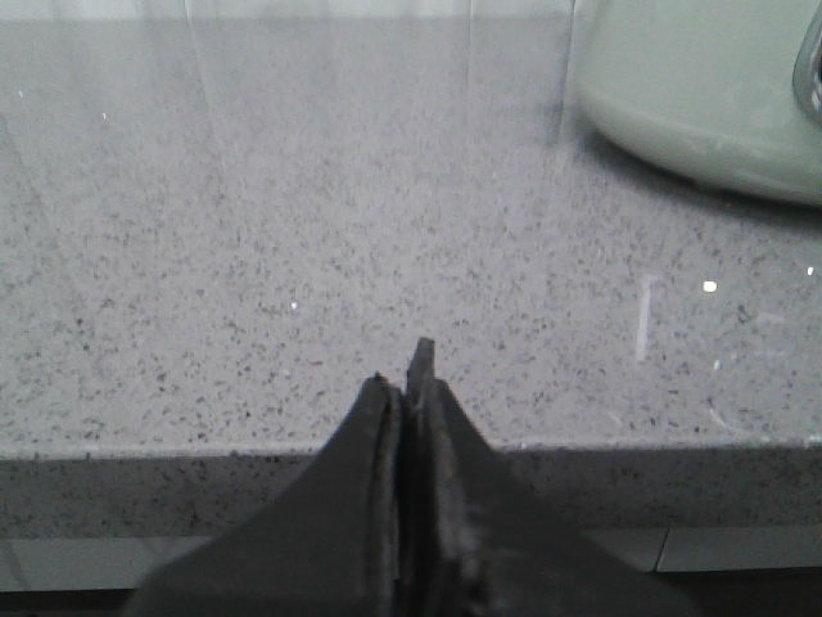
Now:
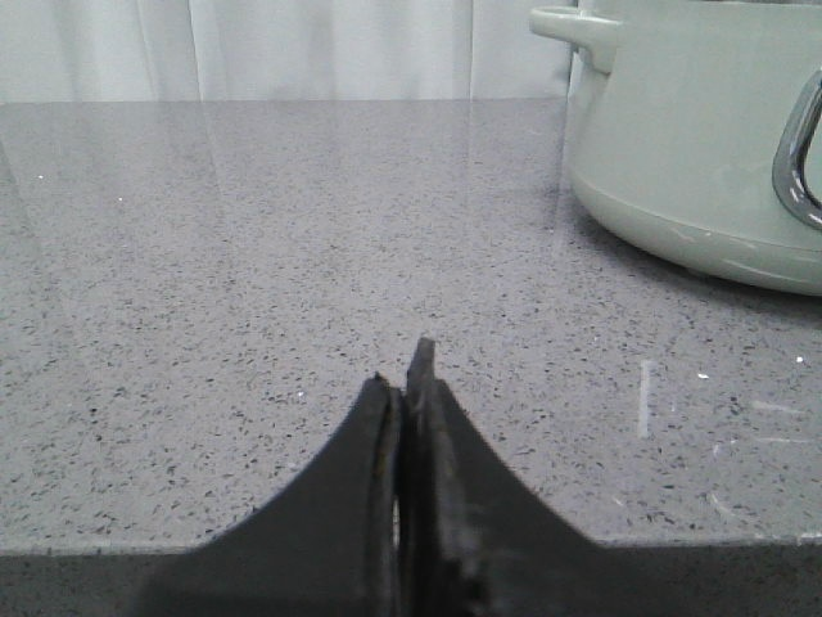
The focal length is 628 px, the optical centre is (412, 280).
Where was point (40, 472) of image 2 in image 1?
[25, 380]
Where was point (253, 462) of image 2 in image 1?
[246, 369]
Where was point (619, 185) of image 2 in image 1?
[629, 92]
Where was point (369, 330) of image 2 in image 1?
[365, 244]
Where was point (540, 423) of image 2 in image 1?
[540, 332]
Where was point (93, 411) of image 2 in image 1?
[79, 322]
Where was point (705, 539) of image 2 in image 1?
[710, 441]
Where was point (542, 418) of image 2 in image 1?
[543, 327]
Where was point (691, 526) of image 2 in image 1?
[695, 429]
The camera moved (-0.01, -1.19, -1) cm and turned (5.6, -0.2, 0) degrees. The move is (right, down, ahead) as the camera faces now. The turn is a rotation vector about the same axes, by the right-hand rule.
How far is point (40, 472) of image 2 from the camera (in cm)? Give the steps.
In image 1: (25, 380)
Lens distortion: small
Without the rotation = (25, 380) rotated by (-5.6, 0.2, 0) degrees = (20, 444)
Parallax in y = 444 − 472 = -28 px
Pixels from centre = 444 − 280 = 164 px
Depth = (focal length × move down − pixels from centre × move ahead) ÷ parallax = (628 × (-1.19) − 164 × (-1)) ÷ (-28) = (-747.32 − (-164)) ÷ (-28) = -583.32 ÷ (-28) = 20.8 cm
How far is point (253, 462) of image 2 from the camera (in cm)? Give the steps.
In image 1: (246, 369)
Lens distortion: small
Without the rotation = (246, 369) rotated by (-5.6, 0.2, 0) degrees = (245, 433)
Parallax in y = 433 − 462 = -29 px
Pixels from centre = 433 − 280 = 153 px
Depth = (focal length × move down − pixels from centre × move ahead) ÷ parallax = (628 × (-1.19) − 153 × (-1)) ÷ (-29) = (-747.32 − (-153)) ÷ (-29) = -594.32 ÷ (-29) = 20.5 cm
